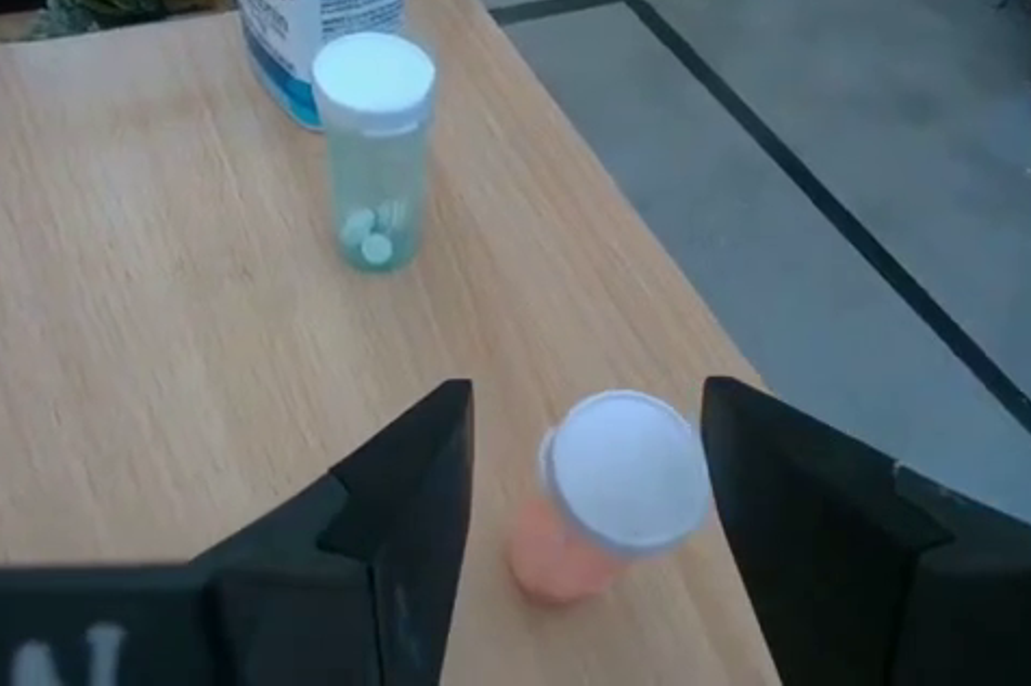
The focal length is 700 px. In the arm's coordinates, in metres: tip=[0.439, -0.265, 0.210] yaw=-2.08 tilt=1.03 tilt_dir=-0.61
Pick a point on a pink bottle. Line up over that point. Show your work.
Pink bottle: at (596, 496)
Going straight down, the gripper lands at: (589, 430)
Offset right in the image ≈ 0.001 m
Offset up in the image ≈ -0.011 m
Image right, in the arm's axes = (cos(yaw), sin(yaw)) = (cos(-2.08), sin(-2.08)) = (-0.487, -0.873)
Image up, in the arm's axes = (-sin(yaw), cos(yaw)) = (0.873, -0.487)
Move = offset right * image right + offset up * image up = 0.001 * (-0.487, -0.873) + (-0.011) * (0.873, -0.487) = (-0.010, 0.004) m
Target = tip + move = (0.439, -0.265) + (-0.010, 0.004) = (0.429, -0.261) m
Length of the move = sqrt((-0.010)^2 + 0.004^2) = 0.011 m
Lined up before the move (within 0.02 m)? 0.011 < 0.02, so yes
